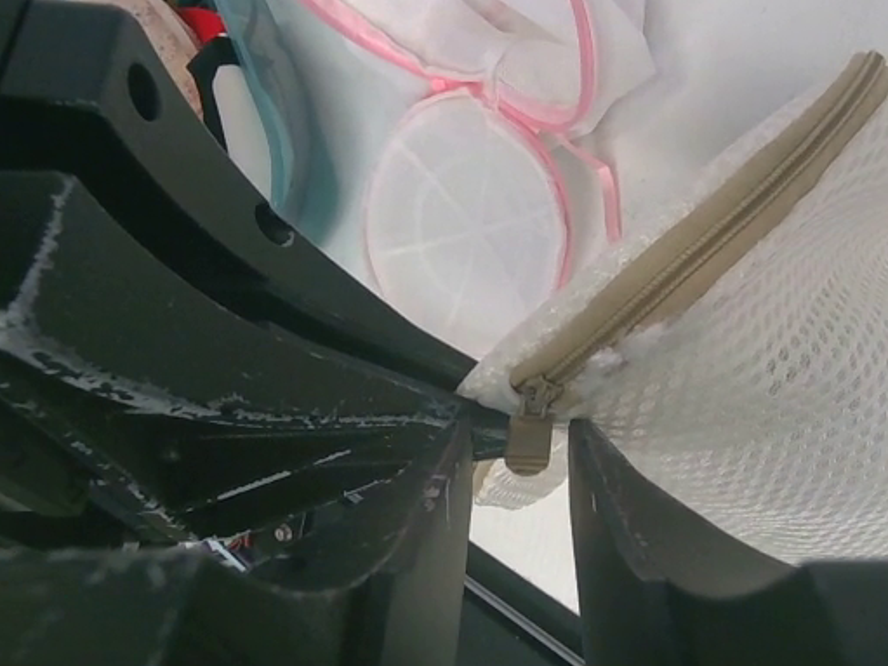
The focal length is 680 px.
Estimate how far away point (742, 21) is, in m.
0.315
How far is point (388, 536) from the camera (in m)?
0.084
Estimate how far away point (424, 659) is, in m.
0.080
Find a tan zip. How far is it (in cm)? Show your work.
Location: (722, 230)
Edges: (507, 442), (879, 54)
Span in pixels = √((879 - 507)² + (442 - 54)²) = 538 px
Actual span ≈ 10.7 cm
Depth = focal length × actual span / span in pixels = 680 × 10.7 / 538 = 13.5 cm
